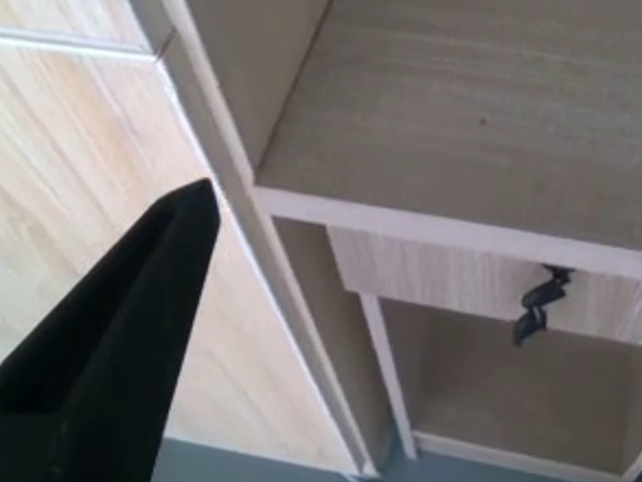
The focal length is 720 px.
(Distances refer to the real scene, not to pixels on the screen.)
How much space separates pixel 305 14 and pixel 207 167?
0.133m

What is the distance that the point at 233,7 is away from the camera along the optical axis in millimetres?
355

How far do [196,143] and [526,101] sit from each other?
7.72 inches

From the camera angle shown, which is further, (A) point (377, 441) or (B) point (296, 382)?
(A) point (377, 441)

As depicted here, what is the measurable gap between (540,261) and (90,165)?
10.06 inches

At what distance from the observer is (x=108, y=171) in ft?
1.352

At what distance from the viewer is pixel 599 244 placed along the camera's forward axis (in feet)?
1.186

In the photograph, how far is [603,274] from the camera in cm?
41.1

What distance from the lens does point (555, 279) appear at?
15.95 inches

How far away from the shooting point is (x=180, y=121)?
0.351m

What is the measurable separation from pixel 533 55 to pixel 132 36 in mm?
249

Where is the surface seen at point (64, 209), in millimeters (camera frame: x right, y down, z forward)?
(-157, -20, 468)

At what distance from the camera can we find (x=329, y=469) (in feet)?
3.434

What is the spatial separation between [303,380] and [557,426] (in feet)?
1.385

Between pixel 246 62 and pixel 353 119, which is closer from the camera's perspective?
pixel 246 62

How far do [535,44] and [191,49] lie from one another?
8.90 inches

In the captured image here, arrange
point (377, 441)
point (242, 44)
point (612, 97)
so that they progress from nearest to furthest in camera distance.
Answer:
point (242, 44) < point (612, 97) < point (377, 441)

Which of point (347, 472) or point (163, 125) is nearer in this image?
point (163, 125)

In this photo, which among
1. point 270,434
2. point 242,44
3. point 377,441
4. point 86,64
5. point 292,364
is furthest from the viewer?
point 377,441

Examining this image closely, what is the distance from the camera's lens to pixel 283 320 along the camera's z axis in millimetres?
542

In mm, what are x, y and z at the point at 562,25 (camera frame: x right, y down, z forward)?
(158, -141, 444)

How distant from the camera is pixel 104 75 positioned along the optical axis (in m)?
0.338

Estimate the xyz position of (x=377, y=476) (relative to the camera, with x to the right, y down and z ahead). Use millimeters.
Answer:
(85, 338, 1017)
